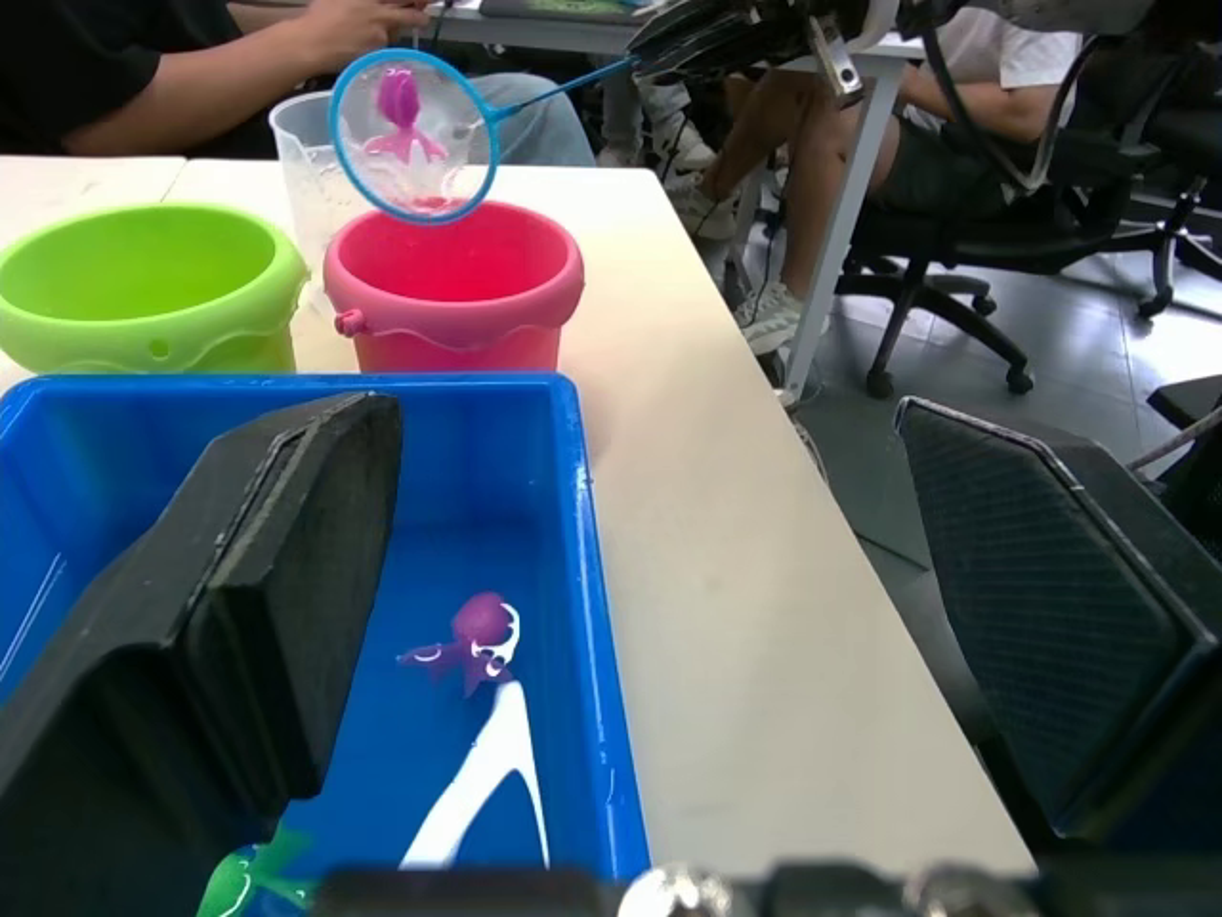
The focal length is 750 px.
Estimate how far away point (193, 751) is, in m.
0.059
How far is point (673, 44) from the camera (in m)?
0.331
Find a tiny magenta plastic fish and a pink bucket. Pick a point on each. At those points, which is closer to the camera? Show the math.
Tiny magenta plastic fish: at (485, 629), depth ≈ 24.8 cm
Pink bucket: at (499, 316), depth ≈ 30.1 cm
Depths: 24.8 < 30.1
Closer: tiny magenta plastic fish
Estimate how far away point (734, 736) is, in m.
0.256
